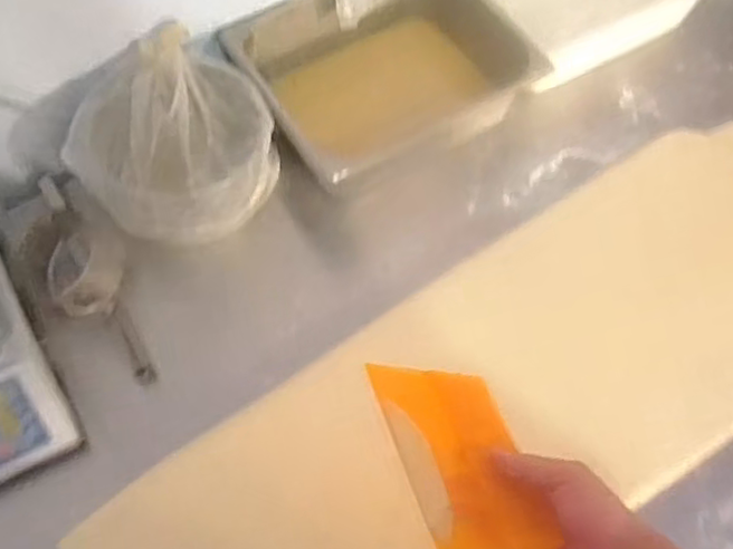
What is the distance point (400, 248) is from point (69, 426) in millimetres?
436

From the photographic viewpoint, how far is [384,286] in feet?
2.980

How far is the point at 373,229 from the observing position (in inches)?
36.99

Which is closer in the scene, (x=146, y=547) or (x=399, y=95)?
(x=146, y=547)

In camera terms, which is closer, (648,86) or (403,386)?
(403,386)

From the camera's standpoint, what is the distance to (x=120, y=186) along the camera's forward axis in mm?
824

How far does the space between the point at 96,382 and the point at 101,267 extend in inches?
5.14

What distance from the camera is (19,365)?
2.448ft

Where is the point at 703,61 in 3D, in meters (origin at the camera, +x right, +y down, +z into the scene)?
(0.475, -0.299, 1.077)

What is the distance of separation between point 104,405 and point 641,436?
582 mm

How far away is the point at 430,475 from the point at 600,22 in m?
0.767

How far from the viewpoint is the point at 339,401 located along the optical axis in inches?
30.36

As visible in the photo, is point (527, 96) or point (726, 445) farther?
point (527, 96)

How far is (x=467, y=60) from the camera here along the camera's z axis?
106.2cm

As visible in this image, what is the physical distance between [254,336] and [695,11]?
80.1cm

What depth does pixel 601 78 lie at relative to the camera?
3.495 feet

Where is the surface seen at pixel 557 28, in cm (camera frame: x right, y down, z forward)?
(26.4, -34.0, 105.8)

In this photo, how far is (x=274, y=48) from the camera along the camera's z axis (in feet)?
3.218

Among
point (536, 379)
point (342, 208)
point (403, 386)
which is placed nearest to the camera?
point (403, 386)

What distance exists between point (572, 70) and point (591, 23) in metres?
0.075

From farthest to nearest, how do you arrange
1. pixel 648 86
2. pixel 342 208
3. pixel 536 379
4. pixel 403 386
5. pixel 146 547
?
pixel 648 86 → pixel 342 208 → pixel 536 379 → pixel 146 547 → pixel 403 386

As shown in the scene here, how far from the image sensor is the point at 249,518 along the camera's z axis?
716 mm

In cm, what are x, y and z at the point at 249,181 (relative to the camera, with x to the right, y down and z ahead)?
(-13.7, -10.7, 86.9)
